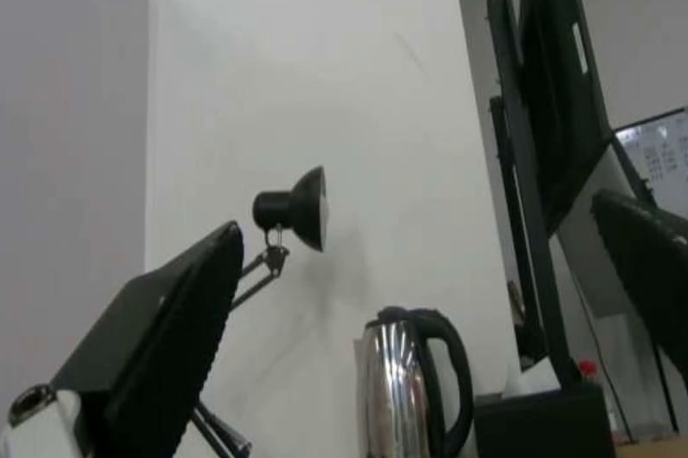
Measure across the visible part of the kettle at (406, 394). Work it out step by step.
Actual size: about 20.1 cm
Opposite edges: (357, 397), (471, 391)
Size in pixels = sqrt((471 - 357)^2 + (397 - 391)^2) = 114 px
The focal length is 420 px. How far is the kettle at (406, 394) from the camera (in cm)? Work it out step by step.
Distance = focal length * actual size / size in pixels = 420 * 20.1 / 114 = 74.1 cm
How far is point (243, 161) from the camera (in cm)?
101.4
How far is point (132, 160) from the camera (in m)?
1.041
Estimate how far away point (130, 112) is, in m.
1.052
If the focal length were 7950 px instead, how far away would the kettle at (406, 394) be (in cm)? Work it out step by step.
Distance = focal length * actual size / size in pixels = 7950 * 20.1 / 114 = 1401.7 cm
